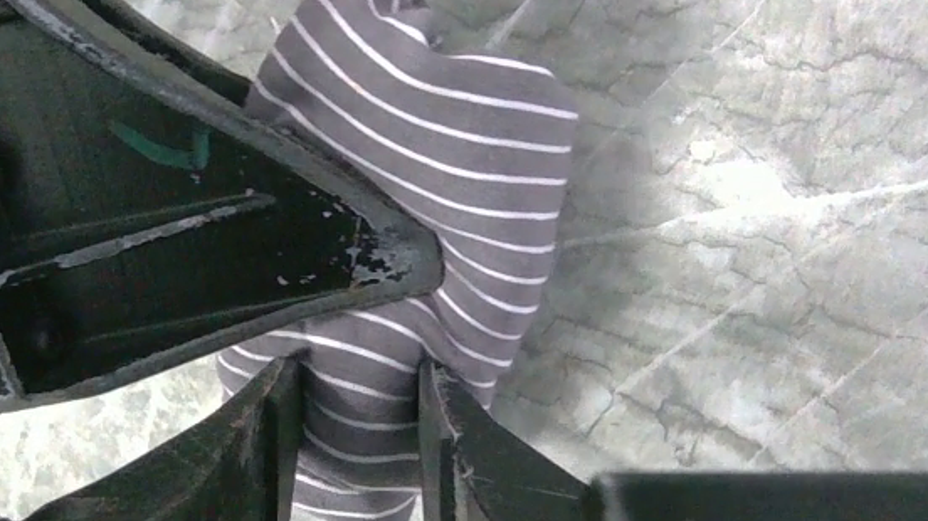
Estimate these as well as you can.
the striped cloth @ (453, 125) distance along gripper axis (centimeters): 1.8
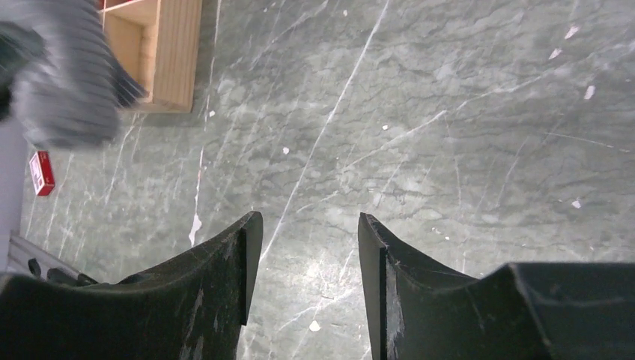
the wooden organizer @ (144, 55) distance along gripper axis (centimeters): 31.0
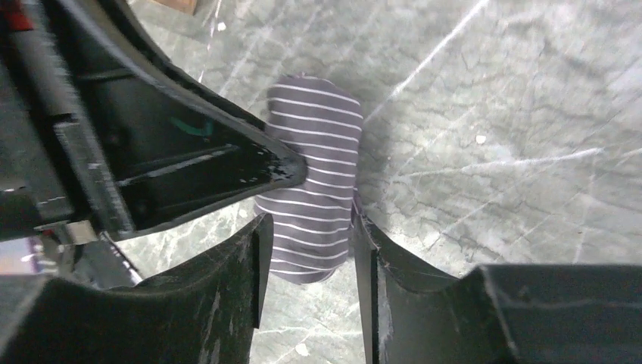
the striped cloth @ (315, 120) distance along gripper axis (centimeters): 4.2
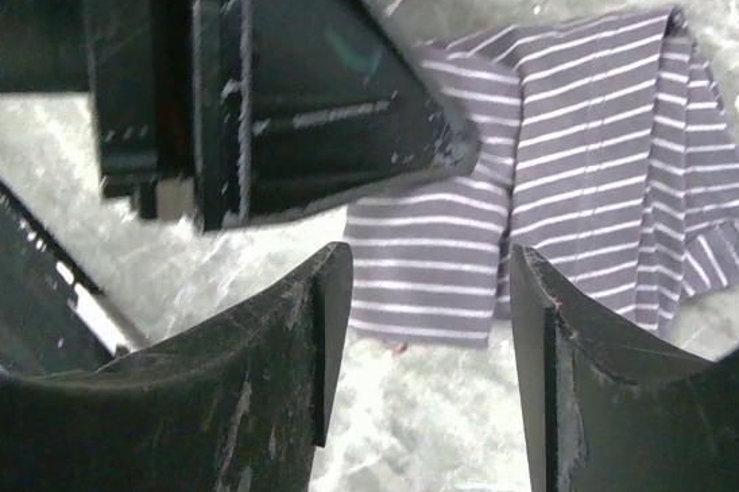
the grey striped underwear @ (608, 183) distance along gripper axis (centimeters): 3.8
